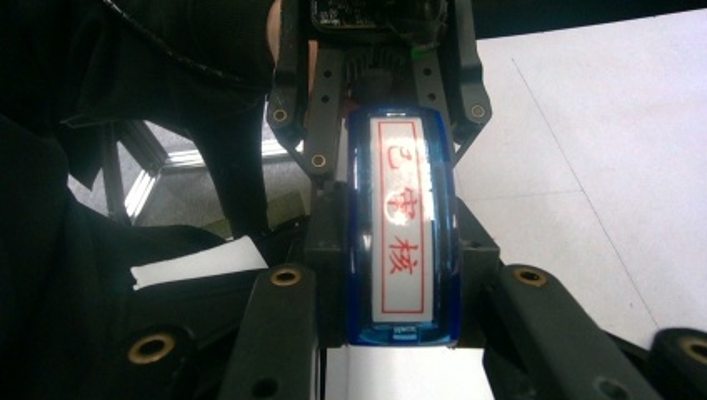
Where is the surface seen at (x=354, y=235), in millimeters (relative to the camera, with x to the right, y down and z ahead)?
(0, 8, 80)

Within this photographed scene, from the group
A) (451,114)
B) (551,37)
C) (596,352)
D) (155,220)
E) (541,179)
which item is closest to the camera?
(596,352)

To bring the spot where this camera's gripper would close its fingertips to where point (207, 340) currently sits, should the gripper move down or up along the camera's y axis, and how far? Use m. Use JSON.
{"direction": "down", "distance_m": 0.019}

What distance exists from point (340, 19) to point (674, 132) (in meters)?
0.326

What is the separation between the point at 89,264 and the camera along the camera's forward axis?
258mm

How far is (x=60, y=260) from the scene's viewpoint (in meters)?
0.246

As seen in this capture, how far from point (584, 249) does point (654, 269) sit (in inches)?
1.61

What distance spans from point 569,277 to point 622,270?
35 mm

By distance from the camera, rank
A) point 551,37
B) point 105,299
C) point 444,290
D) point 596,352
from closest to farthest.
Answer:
point 596,352 → point 444,290 → point 105,299 → point 551,37

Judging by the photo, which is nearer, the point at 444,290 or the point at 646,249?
the point at 444,290

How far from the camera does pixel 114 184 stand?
4.351 feet

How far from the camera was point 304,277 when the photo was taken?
0.072 m

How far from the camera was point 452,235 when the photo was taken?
0.260 ft

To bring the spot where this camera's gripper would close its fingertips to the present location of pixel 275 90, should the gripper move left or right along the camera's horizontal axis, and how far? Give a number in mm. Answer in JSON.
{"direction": "left", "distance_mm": 38}

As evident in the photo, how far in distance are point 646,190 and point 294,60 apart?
285mm

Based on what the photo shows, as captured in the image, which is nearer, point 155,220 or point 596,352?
point 596,352

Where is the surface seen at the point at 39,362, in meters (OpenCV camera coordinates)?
(-0.189, 0.099, 0.217)

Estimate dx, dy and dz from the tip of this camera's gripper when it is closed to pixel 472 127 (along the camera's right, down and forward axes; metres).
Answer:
(0.036, -0.034, 0.024)

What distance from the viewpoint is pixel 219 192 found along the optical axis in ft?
1.544

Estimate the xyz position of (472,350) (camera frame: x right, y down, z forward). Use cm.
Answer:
(7.4, 9.3, 22.1)

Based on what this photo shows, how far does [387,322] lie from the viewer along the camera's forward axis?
78mm

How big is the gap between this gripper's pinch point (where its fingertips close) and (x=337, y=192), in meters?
0.023

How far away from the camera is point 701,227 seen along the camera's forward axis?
249mm

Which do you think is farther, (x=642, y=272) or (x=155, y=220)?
(x=155, y=220)

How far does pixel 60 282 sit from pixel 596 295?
352 mm

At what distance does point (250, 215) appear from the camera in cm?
49.3

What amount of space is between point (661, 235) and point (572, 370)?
10.71 inches
